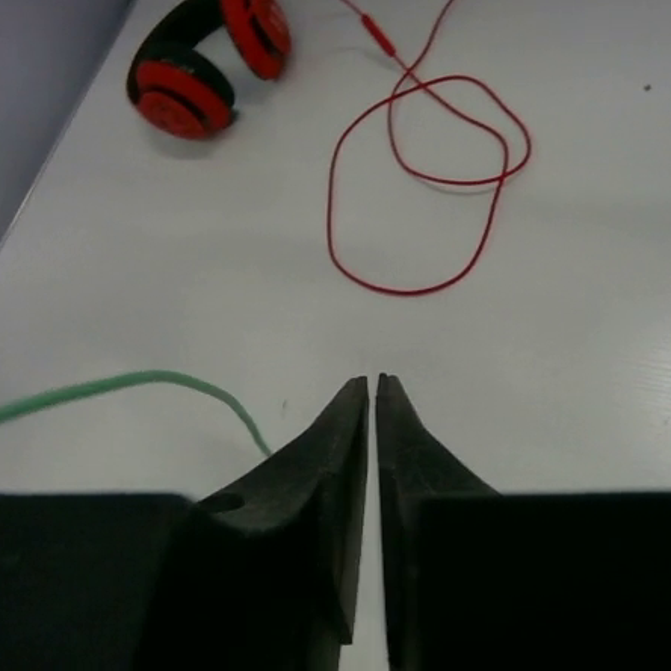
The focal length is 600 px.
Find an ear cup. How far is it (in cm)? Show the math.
Position in the image: (185, 92)
Endpoints: (138, 90), (231, 90)
Size in the image = 231 − 138 = 93 px
Actual size ≈ 8.1 cm
Depth = focal length × actual size ÷ size in the image = 600 × 8.1 ÷ 93 = 52.3 cm
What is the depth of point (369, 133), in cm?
49.5
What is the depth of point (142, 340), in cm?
50.4
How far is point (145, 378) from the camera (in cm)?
48.6
